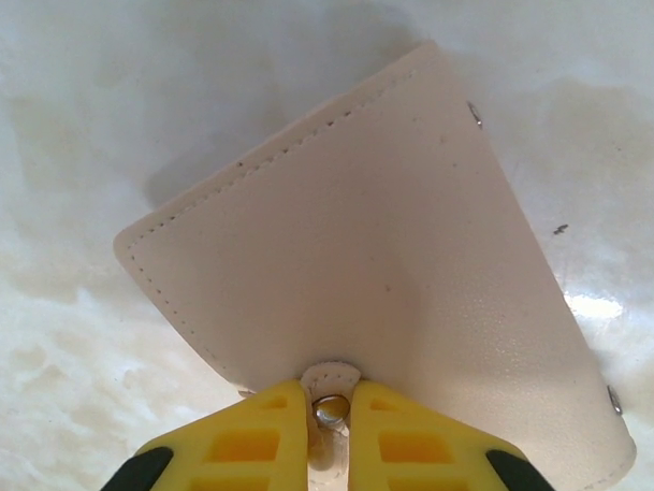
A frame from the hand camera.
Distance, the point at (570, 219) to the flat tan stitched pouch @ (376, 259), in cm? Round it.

4 cm or so.

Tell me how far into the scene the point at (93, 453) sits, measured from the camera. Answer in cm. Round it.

Depth: 14 cm.

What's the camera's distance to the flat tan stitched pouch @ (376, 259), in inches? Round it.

The flat tan stitched pouch @ (376, 259) sits about 3 in away.

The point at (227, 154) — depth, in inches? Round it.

It's roughly 4 in from the lens.

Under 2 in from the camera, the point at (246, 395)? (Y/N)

N

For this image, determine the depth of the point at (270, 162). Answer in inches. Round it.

About 3 in from the camera.

